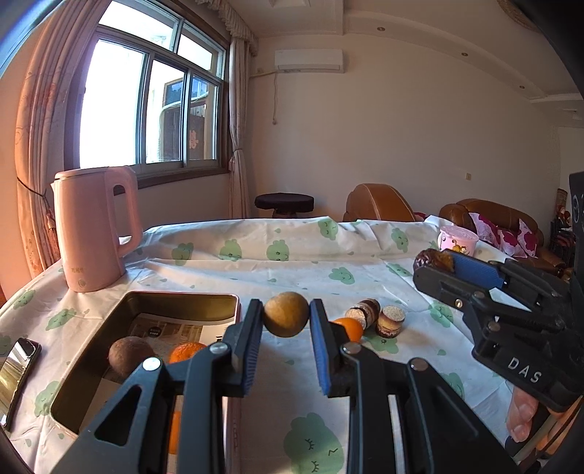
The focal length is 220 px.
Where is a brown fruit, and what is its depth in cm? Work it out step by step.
Pixel: (287, 310)
Edge pixels: (286, 292), (286, 337)
Apparent size = 337 - 292 = 45 px
Physical size ≈ 2.3 cm
Depth = focal length * physical size / apparent size = 220 * 2.3 / 45 = 11.2 cm
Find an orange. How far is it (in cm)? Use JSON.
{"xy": [353, 328], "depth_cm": 22.3}
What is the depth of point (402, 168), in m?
2.21
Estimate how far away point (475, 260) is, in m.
0.12
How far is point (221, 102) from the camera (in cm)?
191.8
